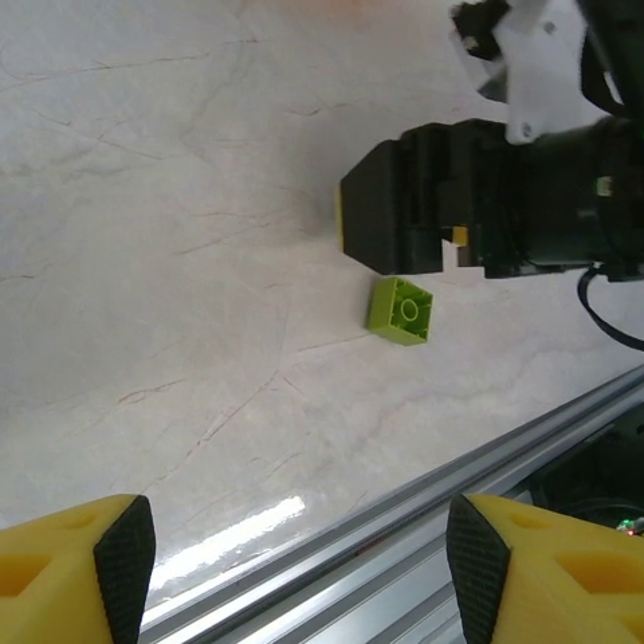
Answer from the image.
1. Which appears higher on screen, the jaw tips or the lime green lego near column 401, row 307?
The lime green lego near column 401, row 307
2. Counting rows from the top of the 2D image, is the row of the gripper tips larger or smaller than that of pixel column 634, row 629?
Smaller
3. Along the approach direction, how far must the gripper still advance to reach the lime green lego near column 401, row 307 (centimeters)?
21.5 cm
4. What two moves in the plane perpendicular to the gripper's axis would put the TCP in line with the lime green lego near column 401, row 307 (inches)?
Right 2.4 in, down 2.2 in
